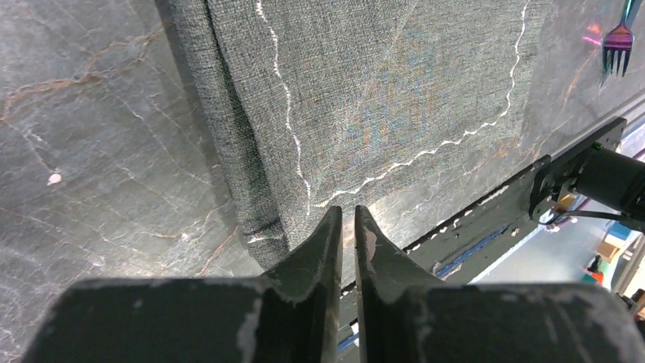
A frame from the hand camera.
Operator: How far in front of the end effector tip, along its axis, is the cloth at (362, 66)? Reply in plain English.
Robot: Measured along the approach axis, the fingertips are short of the cloth at (362, 66) by 79 millimetres.
Operator: Determine the left-right offset of the fork at (619, 40) from the fingertips. Reply in plain English.
Robot: Measured sideways from the fingers, the position of the fork at (619, 40) is 268 millimetres right.
Operator: How far should the end effector advance along its axis to be level with the fork at (619, 40)? Reply in plain English.
Robot: In the pointing direction, the distance still to close between the jaws and the fork at (619, 40) is 234 millimetres.
